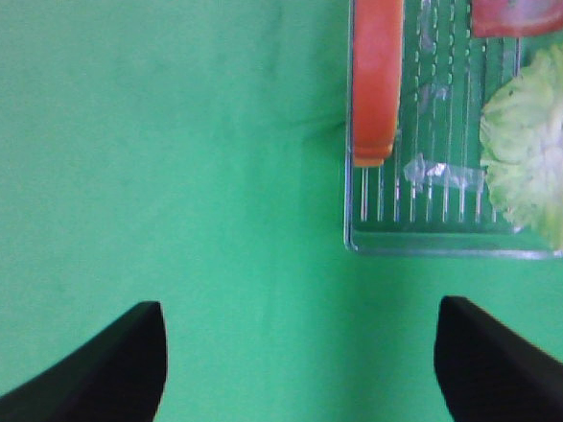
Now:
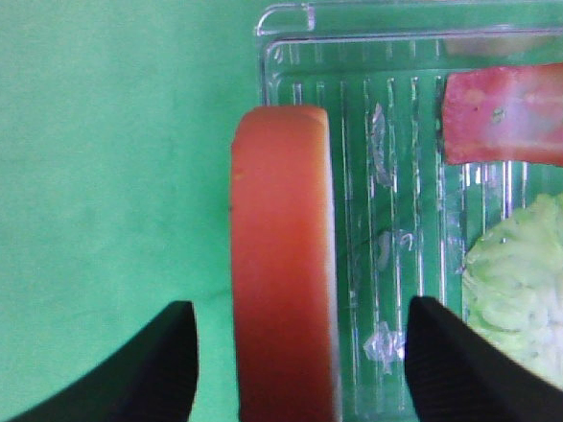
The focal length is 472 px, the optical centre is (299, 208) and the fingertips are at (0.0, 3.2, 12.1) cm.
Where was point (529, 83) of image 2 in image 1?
out of view
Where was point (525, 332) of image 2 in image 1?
[524, 163]
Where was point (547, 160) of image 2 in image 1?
[544, 30]
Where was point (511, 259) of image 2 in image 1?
[517, 107]
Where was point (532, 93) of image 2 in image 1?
out of view
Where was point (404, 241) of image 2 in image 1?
[439, 93]
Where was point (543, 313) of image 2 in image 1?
[537, 144]
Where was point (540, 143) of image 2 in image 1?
[541, 19]
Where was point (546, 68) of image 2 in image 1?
out of view
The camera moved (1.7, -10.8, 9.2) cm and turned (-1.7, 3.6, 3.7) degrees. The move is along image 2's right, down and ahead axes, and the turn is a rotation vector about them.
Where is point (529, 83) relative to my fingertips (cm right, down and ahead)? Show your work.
In image 1: out of view, so can't triangulate
Depth by eye ≈ 21.7 cm
Right of the camera = (x - centre x) * depth / focal length = (529 - 299) * 21.7 / 472 = 10.6 cm
Down from the camera = (y - centre y) * depth / focal length = (83 - 208) * 21.7 / 472 = -5.7 cm
Offset = (right, down, depth) - fingertips = (10.6, -5.7, 21.7) - (0.0, 3.2, 12.1) = (10.6, -8.9, 9.6) cm
Between the fingers? no
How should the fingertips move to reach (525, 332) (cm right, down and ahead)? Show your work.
In image 1: (524, 163)
Lens distortion: small
Corrected for the turn = (524, 163) rotated by (1.7, -3.6, -3.7) degrees = (486, 137)
Shift in y = 137 - 332 = -195 px
Pixels from centre = 137 - 208 = -71 px
Depth = (focal length * move down - pixels from centre * move ahead) / shift = (472 * (-10.8) - (-71) * 9.2) / (-195) = (-5097.6 - (-653.2)) / (-195) = -4444.4 / (-195) = 22.8 cm
Right of the camera = (x - centre x) * depth / focal length = (525 - 299) * 22.8 / 472 = 10.9 cm
Down from the camera = (y - centre y) * depth / focal length = (332 - 208) * 22.8 / 472 = 6.0 cm
Offset = (right, down, depth) - fingertips = (10.9, 6.0, 22.8) - (0.0, 3.2, 12.1) = (10.9, 2.8, 10.7) cm
Between the fingers? no
